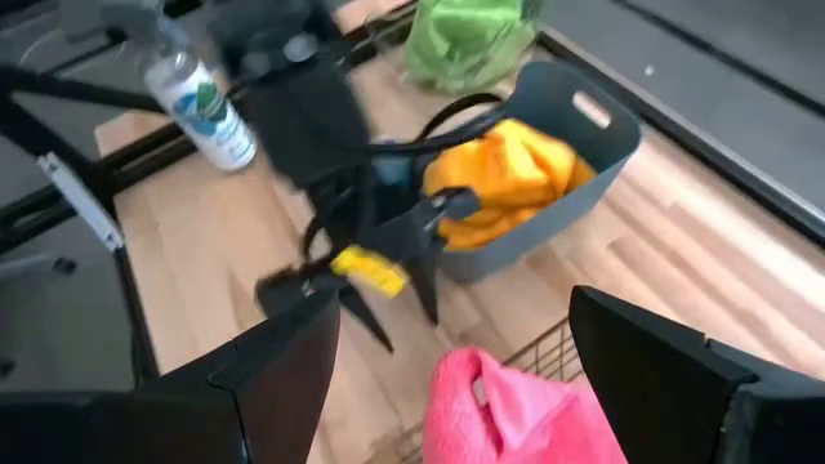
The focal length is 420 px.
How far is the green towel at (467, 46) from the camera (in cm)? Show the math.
Physical span ≈ 19.2 cm
Edges: (405, 46), (526, 46)
Apparent span = 526 - 405 = 121 px
Depth = focal length · physical span / apparent span = 420 · 19.2 / 121 = 66.6 cm
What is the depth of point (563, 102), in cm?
53.8
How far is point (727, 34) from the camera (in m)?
1.905
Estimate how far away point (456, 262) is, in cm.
43.9
